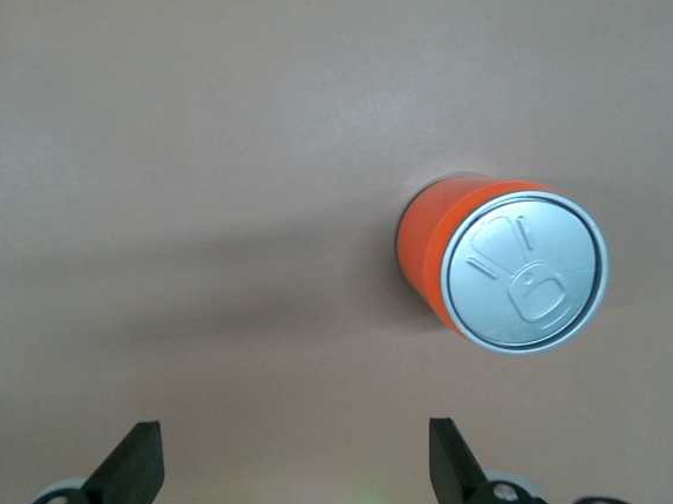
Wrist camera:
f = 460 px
> So how far away from us is the surface at (536, 24) in this picture? Give it in centimeters.
58.5 centimetres.
> Which is more close to camera, the surface at (476, 300) or the surface at (665, 77)?
The surface at (476, 300).
> What depth would a depth sensor at the camera report for the surface at (9, 131)? Give it in centimeters.
59.5 centimetres.
> Work out how far the surface at (660, 92) is from the camera's viewpoint. Give it in centimeters.
60.5 centimetres.
> In three-dimensional space, how far apart are the surface at (660, 92) and the surface at (0, 406)? Give it in centimeters.
104.4 centimetres.
> Range to the surface at (416, 148)? Give it in centimeters.
61.2 centimetres.
